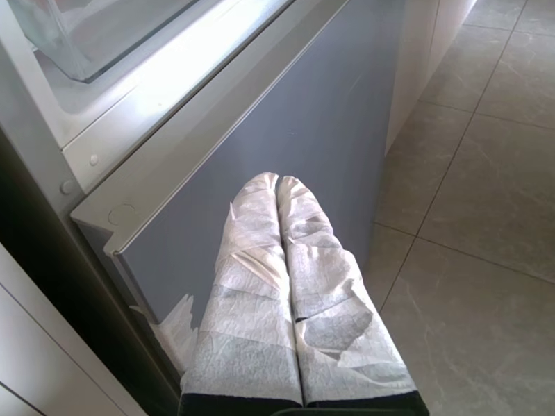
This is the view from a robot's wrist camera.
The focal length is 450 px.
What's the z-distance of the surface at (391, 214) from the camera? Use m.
The surface at (391, 214) lies at roughly 1.302 m from the camera.
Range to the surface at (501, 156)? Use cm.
The estimated depth of the surface at (501, 156) from the camera is 143.2 cm.
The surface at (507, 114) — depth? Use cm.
Along the camera's viewing axis, the surface at (507, 114) is 155.4 cm out.
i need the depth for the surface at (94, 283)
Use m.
The surface at (94, 283) has a depth from the camera of 0.312 m.
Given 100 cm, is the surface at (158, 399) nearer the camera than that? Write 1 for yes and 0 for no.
1
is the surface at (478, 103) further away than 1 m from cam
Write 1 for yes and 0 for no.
1
